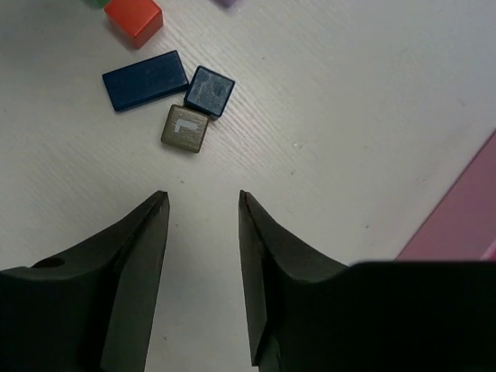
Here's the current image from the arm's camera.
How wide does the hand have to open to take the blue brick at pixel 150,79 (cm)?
around 3.0 cm
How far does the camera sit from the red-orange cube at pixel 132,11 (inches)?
around 9.8 in
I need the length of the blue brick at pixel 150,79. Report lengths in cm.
around 5.9 cm
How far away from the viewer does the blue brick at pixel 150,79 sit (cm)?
around 26.5 cm
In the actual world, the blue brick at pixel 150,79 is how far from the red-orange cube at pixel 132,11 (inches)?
around 1.9 in
